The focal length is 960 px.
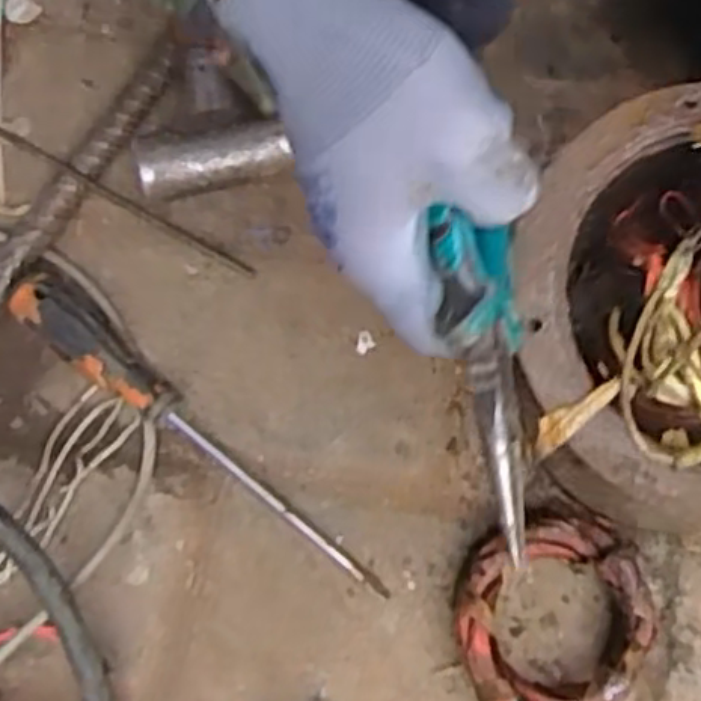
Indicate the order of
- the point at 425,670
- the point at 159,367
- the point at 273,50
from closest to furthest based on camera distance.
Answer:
the point at 273,50 → the point at 425,670 → the point at 159,367

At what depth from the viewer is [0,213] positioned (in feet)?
1.98

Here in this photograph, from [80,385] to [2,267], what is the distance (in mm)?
79

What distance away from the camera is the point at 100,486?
0.56 metres

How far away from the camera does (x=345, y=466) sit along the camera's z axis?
1.785 feet

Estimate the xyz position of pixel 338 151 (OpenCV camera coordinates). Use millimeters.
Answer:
(-3, -61, 292)

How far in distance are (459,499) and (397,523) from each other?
3.5 centimetres

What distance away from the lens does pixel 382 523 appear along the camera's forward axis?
0.54 m

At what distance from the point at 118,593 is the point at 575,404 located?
0.31 m

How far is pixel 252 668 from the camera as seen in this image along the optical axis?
1.735 feet

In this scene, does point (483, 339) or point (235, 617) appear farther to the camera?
point (235, 617)

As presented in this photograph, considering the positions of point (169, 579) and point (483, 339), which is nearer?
point (483, 339)

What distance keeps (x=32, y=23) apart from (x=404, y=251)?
1.441ft

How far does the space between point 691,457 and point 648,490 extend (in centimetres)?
2.7

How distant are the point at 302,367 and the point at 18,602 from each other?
0.613 ft

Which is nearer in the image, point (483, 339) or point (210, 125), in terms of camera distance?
point (483, 339)

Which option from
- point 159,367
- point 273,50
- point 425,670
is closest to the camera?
point 273,50

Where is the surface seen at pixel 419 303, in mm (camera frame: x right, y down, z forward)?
(23, -16, 317)

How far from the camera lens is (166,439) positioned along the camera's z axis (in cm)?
56.2

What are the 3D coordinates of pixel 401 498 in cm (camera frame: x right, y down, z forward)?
(3.0, 7.8, 53.7)

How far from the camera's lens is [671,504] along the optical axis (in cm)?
32.0

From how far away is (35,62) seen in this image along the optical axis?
2.058ft

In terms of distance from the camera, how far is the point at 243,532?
1.785 ft
